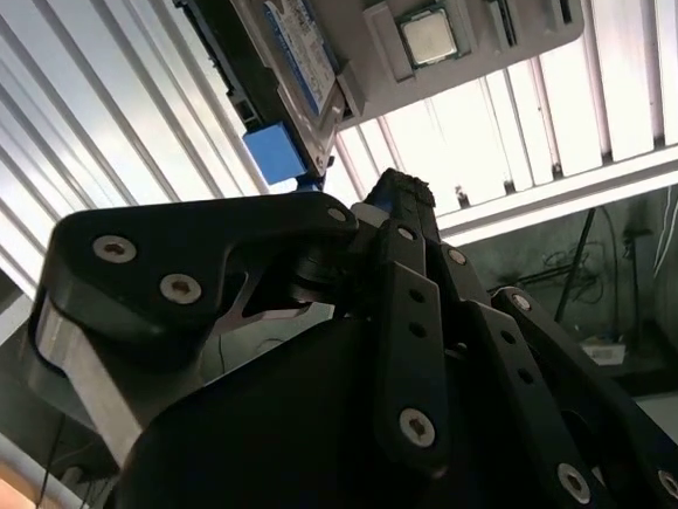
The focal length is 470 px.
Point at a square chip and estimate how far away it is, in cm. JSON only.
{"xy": [429, 36], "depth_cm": 31.6}
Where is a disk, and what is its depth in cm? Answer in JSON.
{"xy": [263, 53], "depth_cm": 19.6}
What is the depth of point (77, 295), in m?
0.07
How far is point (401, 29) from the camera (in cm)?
32.1
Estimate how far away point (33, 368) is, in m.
0.08
